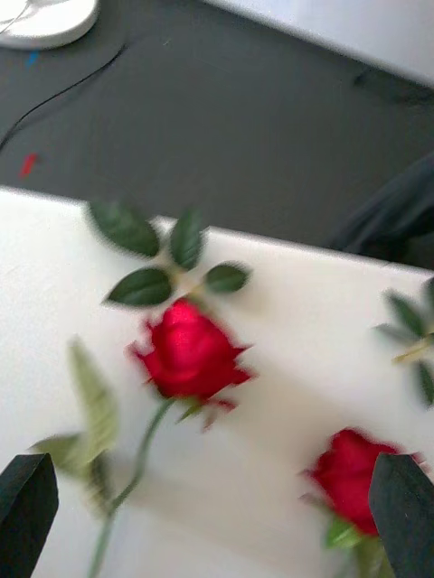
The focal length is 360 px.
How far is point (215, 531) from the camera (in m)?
0.26
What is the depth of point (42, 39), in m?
1.23
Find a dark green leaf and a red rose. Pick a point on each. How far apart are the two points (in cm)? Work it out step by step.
Dark green leaf: at (185, 239), depth ≈ 32.0 cm
Red rose: at (347, 472), depth ≈ 24.4 cm
Offset across the image ≈ 20.9 cm
Depth offset = 32.0 − 24.4 = 7.6 cm
Total distance = √(offset across the image² + depth offset²) = √(20.9² + 7.6²) = 22.2 cm
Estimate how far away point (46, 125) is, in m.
1.17
